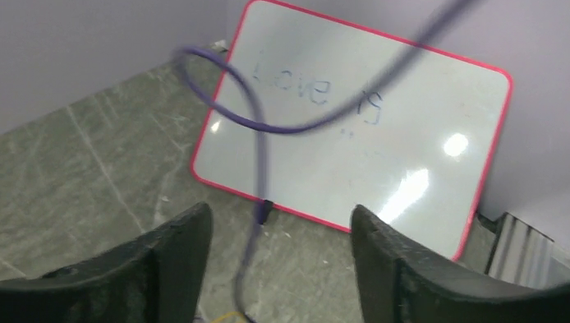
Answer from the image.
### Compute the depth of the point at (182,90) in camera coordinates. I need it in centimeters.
About 68.6cm from the camera.

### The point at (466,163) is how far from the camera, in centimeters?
Somewhere near 50.4cm.

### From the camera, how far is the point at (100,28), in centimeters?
That's 57.4cm.

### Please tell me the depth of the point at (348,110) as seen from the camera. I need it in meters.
The depth is 0.526m.

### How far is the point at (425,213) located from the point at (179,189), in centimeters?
The distance is about 36.5cm.

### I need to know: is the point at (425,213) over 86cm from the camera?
no

